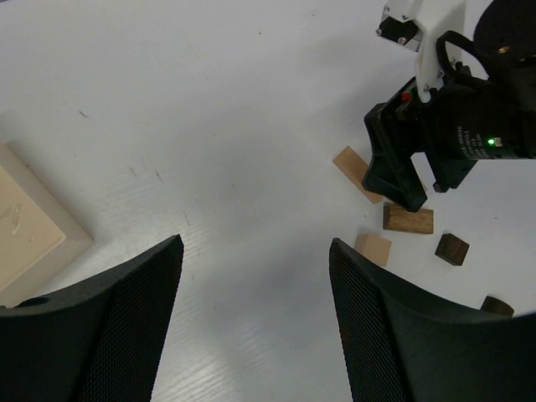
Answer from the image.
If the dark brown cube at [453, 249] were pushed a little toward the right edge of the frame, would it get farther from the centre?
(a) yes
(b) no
(a) yes

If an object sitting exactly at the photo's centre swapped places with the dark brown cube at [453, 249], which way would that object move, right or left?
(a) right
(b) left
(a) right

